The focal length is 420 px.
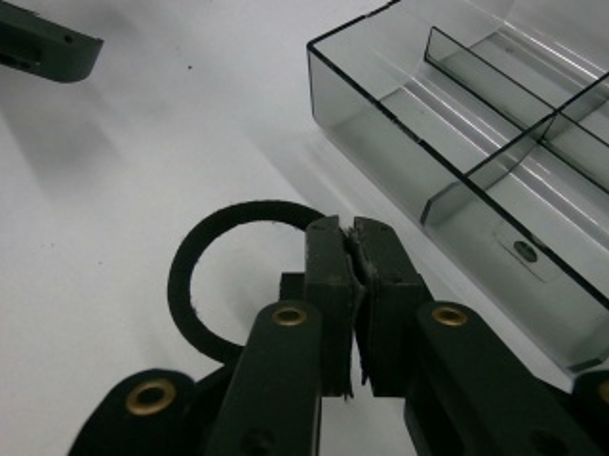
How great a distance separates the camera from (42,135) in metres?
0.182

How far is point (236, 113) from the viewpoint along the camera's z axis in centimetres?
18.2

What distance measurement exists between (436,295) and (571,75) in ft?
0.416

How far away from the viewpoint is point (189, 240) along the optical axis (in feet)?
0.323

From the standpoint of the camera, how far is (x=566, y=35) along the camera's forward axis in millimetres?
187

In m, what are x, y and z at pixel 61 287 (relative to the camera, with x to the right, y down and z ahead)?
(-0.085, 0.021, 0.146)

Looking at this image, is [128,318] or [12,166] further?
[12,166]

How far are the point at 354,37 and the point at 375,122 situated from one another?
3.9 centimetres

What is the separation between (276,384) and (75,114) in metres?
0.182

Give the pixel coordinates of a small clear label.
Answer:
(526, 251)

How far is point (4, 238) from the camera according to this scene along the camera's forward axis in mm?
157

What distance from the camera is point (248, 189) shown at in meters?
0.162

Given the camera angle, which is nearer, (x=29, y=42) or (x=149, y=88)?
(x=29, y=42)

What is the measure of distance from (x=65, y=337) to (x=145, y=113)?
0.329 ft

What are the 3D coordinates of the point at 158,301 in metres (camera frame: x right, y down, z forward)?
(-0.049, 0.025, 0.142)

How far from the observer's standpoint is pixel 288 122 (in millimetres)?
178

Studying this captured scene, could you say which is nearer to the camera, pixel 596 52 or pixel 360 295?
pixel 360 295

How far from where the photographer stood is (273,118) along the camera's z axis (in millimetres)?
179
